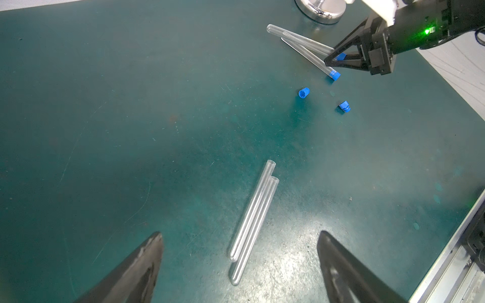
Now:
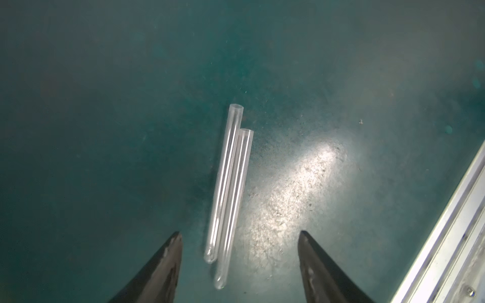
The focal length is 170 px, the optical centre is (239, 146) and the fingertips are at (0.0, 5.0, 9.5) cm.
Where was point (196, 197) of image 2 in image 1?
[232, 211]
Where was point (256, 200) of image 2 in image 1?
[271, 229]
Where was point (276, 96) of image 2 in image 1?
[296, 164]
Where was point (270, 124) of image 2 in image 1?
[289, 180]
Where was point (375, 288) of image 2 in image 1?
out of view
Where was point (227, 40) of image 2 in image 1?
[273, 123]
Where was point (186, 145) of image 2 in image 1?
[235, 175]
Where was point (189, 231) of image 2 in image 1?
[222, 234]
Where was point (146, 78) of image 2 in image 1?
[223, 130]
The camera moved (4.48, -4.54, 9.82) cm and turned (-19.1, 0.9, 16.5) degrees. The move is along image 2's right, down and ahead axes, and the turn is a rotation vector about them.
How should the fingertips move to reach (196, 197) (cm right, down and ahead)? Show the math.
Same point in image 1: (232, 211)
Lens distortion: small
Without the rotation = (232, 211) rotated by (19.1, -0.9, -16.5) degrees = (240, 152)
Shift in y = 152 - 197 = -45 px
Pixels from centre = 152 - 146 = 6 px
Depth = (focal length · move down - pixels from centre · move ahead) / shift = (170 · (-4.54) - 6 · 9.82) / (-45) = (-771.8 - 58.92) / (-45) = -830.72 / (-45) = 18.5 cm
Right of the camera ≈ -4.6 cm
Down from the camera ≈ 5.2 cm
From the fingertips = (right, down, depth) - fingertips = (-4.6, 5.2, 18.5) - (0.0, 5.0, 9.5) = (-4.6, 0.2, 9.0) cm
Would closing now pinch that exact spot? no
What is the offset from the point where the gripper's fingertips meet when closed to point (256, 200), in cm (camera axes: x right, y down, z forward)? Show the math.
Same point in image 1: (271, 229)
Lens distortion: small, but non-square pixels can throw off triangulation
Estimated depth ≈ 18.6 cm
Right of the camera ≈ 1.8 cm
Down from the camera ≈ 5.6 cm
From the fingertips = (right, down, depth) - fingertips = (1.8, 5.6, 18.6) - (0.0, 5.0, 9.5) = (1.8, 0.6, 9.1) cm
Would closing now pinch that exact spot? no
